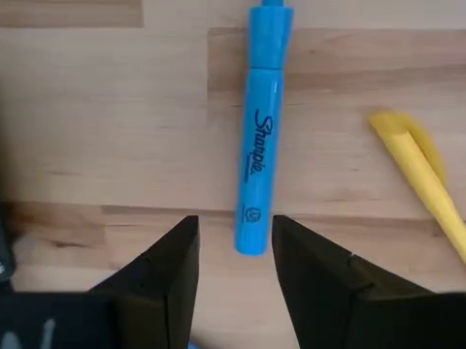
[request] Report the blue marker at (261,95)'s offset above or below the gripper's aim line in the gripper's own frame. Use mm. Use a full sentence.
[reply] The TCP, moving up or down in the tool frame to center on the blue marker at (261,95), needs to go 43 mm up.
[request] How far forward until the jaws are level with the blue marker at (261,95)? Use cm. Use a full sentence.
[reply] In the gripper's forward direction, the gap from the tips to the blue marker at (261,95) measures 4.2 cm.
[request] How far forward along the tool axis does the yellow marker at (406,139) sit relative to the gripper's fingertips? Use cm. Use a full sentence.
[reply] In the pointing direction, the distance still to close between the jaws and the yellow marker at (406,139) is 4.6 cm.
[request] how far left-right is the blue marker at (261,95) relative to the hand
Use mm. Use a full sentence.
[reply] The lateral offset of the blue marker at (261,95) from the gripper fingertips is 12 mm to the right.
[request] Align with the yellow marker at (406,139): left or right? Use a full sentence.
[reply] The yellow marker at (406,139) lies to the gripper's right.
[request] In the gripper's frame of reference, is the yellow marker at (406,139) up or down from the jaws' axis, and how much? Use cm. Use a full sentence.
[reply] The up/down offset of the yellow marker at (406,139) from the tool axis, in the gripper's own frame, is 2.3 cm up.
